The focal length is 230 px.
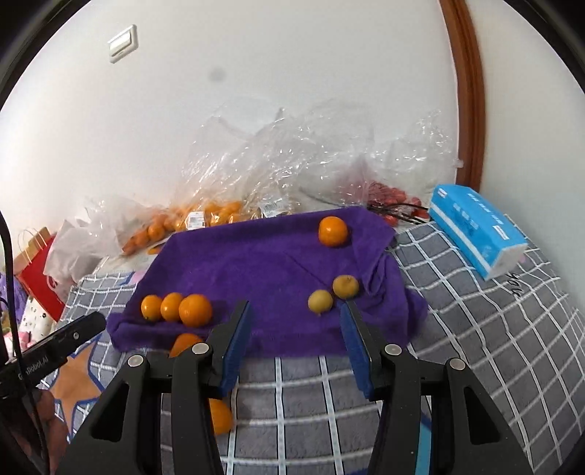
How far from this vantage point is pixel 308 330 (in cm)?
18.1

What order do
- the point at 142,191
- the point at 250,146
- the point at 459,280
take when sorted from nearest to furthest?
1. the point at 459,280
2. the point at 250,146
3. the point at 142,191

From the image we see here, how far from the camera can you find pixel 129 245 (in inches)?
15.37

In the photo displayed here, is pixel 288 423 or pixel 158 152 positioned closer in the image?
pixel 288 423

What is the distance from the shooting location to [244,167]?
1.295ft

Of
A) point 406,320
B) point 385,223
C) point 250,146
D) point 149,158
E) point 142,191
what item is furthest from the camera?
point 142,191

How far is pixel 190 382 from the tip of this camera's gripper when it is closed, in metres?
0.08

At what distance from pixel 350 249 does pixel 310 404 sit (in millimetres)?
208

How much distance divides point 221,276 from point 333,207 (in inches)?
8.15

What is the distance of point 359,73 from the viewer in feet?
1.13

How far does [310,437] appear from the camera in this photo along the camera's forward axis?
130 millimetres

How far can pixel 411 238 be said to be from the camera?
0.976 ft

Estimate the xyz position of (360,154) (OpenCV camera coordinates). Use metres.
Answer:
(0.091, -0.134, 0.293)

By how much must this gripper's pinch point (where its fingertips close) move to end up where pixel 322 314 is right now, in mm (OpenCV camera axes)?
(26, 32, 97)

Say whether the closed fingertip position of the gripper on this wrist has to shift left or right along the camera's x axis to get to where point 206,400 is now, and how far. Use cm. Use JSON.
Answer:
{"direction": "left", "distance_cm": 2.9}

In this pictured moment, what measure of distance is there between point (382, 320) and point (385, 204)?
238 millimetres

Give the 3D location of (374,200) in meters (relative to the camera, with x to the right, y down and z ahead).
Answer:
(0.134, -0.082, 0.365)

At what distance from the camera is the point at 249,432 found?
0.453 feet

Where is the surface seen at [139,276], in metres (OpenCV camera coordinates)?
(-0.281, 0.050, 0.331)

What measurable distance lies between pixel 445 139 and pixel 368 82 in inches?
7.66

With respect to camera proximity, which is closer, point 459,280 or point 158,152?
point 459,280

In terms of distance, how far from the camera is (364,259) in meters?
0.26

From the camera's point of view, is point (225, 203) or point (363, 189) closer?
point (363, 189)

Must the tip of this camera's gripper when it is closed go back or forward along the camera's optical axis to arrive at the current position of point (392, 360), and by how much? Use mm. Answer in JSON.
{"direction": "back", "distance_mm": 62}

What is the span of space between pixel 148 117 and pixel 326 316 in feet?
1.77

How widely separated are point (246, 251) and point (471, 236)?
12.68 inches

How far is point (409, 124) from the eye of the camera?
1.327 feet
